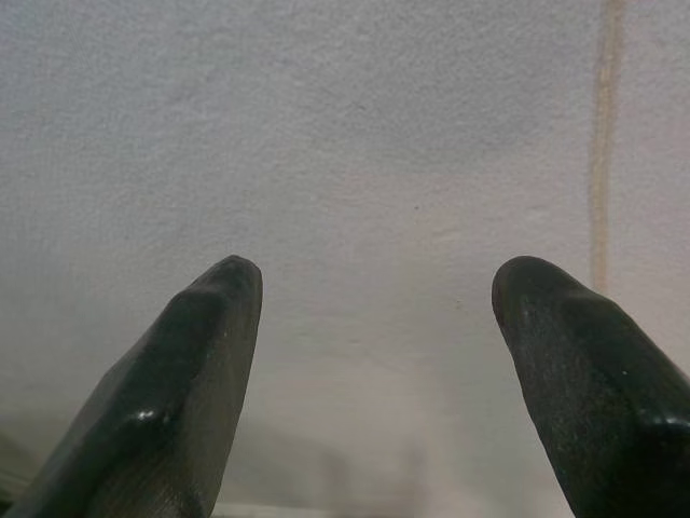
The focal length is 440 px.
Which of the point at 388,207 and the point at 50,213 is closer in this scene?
the point at 388,207

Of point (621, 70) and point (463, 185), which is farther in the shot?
point (463, 185)

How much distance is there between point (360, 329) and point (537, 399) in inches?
8.56

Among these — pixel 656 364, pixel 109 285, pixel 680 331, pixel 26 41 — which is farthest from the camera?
pixel 109 285

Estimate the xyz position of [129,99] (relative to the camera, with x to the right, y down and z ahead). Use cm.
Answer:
(-9.6, -7.0, 19.6)

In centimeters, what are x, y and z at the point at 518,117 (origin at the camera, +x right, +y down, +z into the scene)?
(7.0, -5.6, 17.6)

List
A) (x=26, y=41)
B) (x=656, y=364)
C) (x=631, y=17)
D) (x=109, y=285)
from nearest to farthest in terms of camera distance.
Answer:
(x=656, y=364) < (x=631, y=17) < (x=26, y=41) < (x=109, y=285)

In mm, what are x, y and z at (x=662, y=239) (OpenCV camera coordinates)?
(152, -8, 208)

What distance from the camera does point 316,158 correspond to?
202mm

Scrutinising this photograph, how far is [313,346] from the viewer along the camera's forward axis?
1.058ft

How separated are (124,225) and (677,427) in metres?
0.268

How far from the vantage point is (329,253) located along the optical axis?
24.7 centimetres

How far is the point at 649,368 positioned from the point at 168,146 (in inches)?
8.19

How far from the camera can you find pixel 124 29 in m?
0.173

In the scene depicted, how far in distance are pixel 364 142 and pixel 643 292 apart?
17.2 cm

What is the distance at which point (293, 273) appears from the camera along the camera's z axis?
0.265m

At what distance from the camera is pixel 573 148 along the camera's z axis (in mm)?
183

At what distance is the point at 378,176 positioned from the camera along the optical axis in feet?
0.672

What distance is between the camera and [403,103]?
0.178 metres

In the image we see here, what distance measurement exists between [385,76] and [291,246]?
11.0 centimetres

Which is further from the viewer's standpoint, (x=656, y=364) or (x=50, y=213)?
(x=50, y=213)

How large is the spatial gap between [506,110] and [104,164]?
19.6 cm

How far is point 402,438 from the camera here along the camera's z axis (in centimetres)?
41.8
